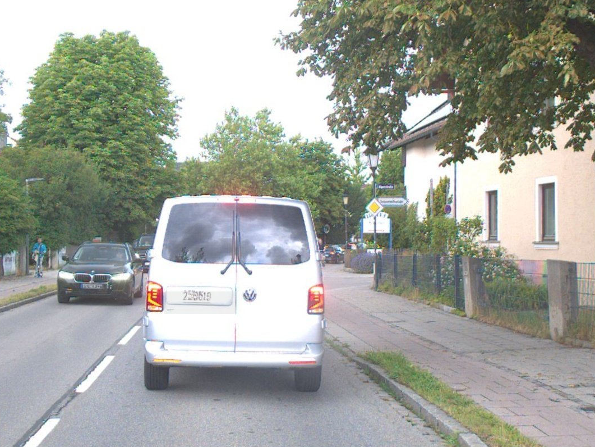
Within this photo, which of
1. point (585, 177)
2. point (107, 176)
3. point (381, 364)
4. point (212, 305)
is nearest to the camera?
point (212, 305)

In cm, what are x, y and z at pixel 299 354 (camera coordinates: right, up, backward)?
(2, -120, -871)

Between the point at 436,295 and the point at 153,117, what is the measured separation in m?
41.7

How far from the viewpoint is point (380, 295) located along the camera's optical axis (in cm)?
2478

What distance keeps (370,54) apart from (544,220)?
10450 millimetres

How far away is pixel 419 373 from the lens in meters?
9.65

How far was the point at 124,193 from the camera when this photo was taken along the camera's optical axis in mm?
55925

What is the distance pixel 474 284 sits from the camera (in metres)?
17.8

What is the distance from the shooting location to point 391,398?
9.15 meters

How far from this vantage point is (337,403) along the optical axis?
877 centimetres

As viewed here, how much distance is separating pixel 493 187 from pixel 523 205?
7.47 feet

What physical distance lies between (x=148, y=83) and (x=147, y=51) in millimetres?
2631

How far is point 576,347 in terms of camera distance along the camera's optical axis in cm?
1231

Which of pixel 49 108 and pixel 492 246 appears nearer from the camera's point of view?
pixel 492 246

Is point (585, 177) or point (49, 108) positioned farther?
point (49, 108)

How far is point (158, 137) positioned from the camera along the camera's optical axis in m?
59.5

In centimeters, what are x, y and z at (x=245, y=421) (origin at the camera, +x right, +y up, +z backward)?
(-45, -165, -786)

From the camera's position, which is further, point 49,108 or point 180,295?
point 49,108

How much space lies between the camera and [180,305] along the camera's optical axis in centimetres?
867

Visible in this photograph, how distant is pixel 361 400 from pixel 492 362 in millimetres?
2647

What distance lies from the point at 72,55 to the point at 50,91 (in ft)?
13.2

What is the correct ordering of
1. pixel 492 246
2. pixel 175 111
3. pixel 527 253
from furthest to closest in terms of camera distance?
pixel 175 111, pixel 527 253, pixel 492 246

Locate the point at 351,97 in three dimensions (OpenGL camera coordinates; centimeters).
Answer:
(76, 168, -1287)
